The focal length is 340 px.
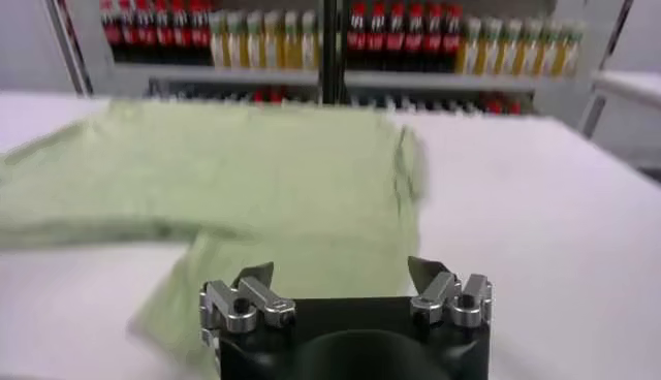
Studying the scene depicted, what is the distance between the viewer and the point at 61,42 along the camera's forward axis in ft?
6.364

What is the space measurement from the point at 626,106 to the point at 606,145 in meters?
0.243

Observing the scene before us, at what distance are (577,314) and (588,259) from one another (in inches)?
2.53

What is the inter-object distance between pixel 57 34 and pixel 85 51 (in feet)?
2.874

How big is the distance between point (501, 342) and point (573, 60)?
137.7cm

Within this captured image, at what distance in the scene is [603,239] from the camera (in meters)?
0.294

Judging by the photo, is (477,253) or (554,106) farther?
(554,106)

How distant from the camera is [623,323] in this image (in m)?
0.226

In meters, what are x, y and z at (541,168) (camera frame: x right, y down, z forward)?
(0.236, -0.029, 0.388)

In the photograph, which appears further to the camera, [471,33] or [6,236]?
[471,33]

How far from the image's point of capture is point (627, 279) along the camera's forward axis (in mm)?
257

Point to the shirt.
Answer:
(257, 185)

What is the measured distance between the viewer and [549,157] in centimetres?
40.9

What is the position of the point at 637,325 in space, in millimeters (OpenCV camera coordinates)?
(200, 87, 225)

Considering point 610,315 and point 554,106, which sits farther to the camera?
point 554,106

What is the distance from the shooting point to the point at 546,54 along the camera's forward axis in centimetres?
122.3

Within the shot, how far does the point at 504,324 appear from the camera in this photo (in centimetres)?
22.2

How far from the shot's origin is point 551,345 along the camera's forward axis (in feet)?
0.692
